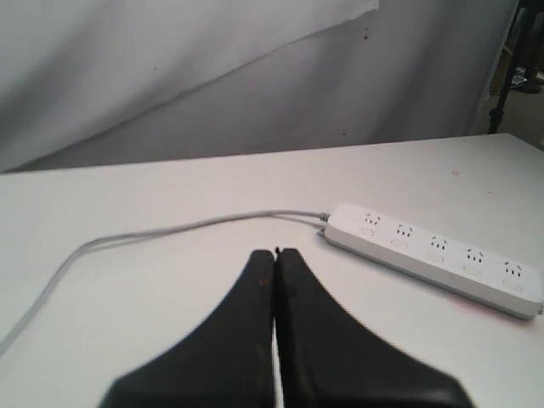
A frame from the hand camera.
the power strip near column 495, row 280 along-axis offset from fingertips (inches) = 11.9
the power strip horizontal offset from tool tip (inches; count right as positive) = 9.8
